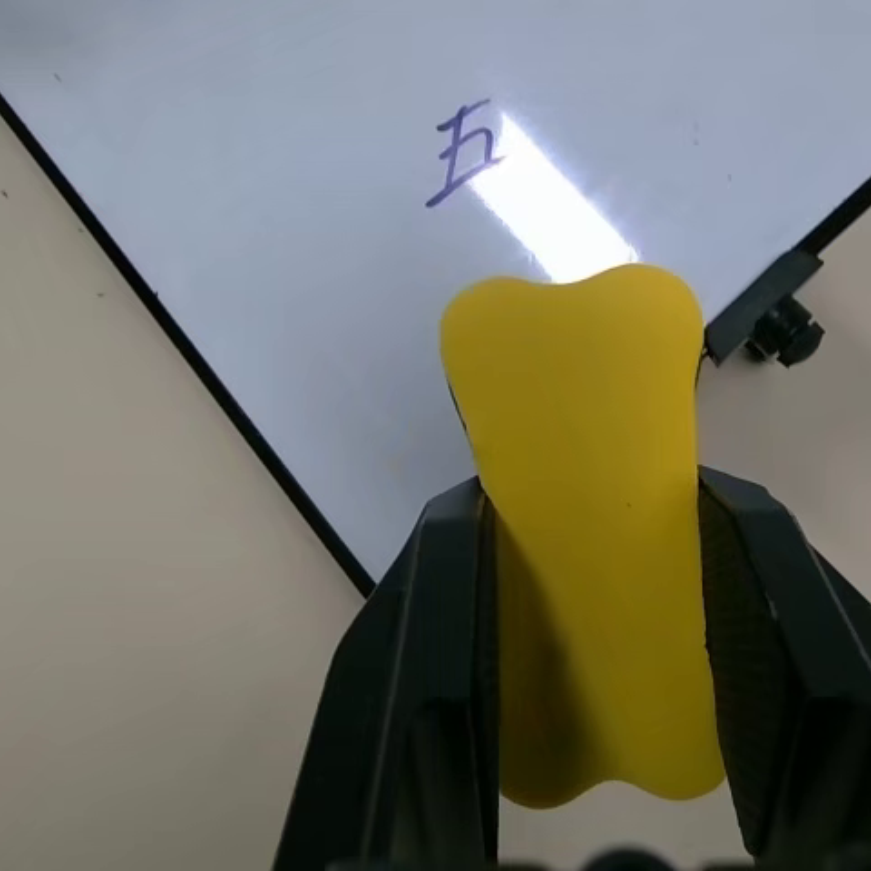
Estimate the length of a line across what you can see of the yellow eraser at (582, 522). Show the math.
True size ≈ 6.4 cm
Edge pixels: (568, 284), (598, 784)
Size in the image = sqrt((598 - 568)^2 + (784 - 284)^2) = 501 px
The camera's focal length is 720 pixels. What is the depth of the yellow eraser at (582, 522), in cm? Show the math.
Depth = focal length * true size / size in the image = 720 * 6.4 / 501 = 9.2 cm
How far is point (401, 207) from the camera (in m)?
0.197
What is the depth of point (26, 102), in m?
0.224
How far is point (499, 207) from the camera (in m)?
0.192
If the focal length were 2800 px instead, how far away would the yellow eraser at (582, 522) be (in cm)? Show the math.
Depth = focal length * true size / size in the image = 2800 * 6.4 / 501 = 35.8 cm
